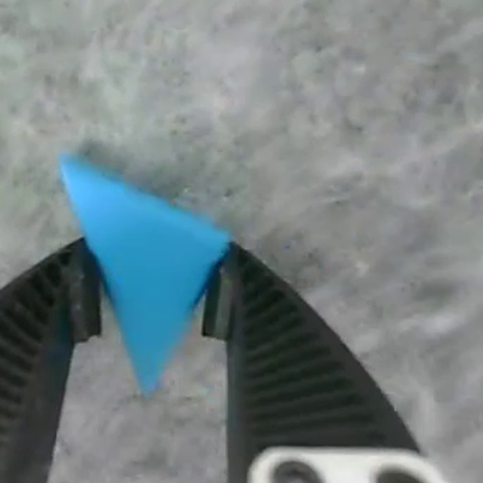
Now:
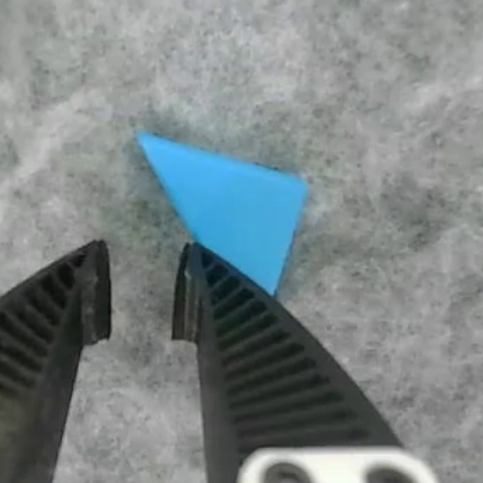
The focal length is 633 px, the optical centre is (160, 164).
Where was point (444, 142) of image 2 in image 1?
[343, 213]
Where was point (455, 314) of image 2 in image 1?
hidden
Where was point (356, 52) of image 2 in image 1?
[298, 97]
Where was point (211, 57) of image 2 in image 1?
[154, 47]
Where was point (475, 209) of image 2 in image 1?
[346, 282]
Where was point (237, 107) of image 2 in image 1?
[160, 108]
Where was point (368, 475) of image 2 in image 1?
on the gripper
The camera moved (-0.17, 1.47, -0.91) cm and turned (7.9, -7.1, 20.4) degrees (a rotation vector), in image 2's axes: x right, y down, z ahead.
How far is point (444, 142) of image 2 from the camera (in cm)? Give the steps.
In image 1: (343, 213)
Lens distortion: small
With the camera's turn undone = (343, 213) rotated by (-7.9, 7.1, -20.4) degrees = (455, 219)
Parallax in y = 219 - 142 = 77 px
Pixels from centre = 219 - 164 = 55 px
Depth = (focal length * move down - pixels from centre * move ahead) / parallax = (633 * 1.47 - 55 * (-0.91)) / 77 = (930.51 - (-50.05)) / 77 = 980.56 / 77 = 12.7 cm
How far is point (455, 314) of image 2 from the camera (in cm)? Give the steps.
In image 1: hidden, so can't triangulate
Estimated depth ≈ 13.5 cm
